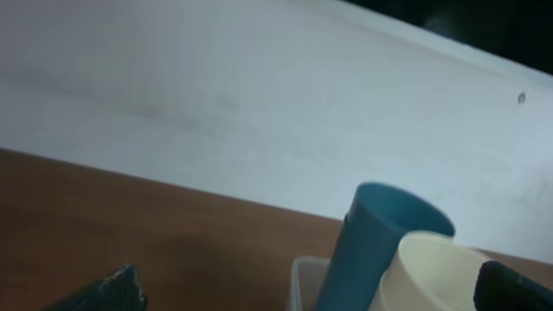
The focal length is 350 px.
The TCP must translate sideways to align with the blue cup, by 0.038 metres right.
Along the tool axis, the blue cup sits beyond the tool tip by 0.146 metres.
